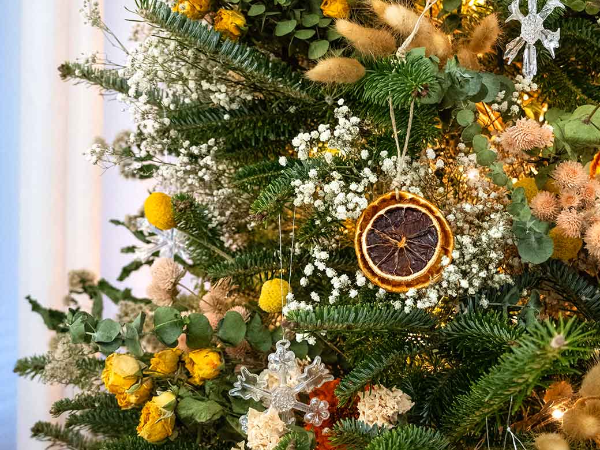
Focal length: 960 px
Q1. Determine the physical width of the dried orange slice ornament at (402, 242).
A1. Just about 6.3 centimeters.

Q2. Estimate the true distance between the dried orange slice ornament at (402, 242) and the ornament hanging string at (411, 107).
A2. Just about 8.3 centimeters.

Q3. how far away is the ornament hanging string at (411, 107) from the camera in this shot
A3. Looks like 58.7 centimeters.

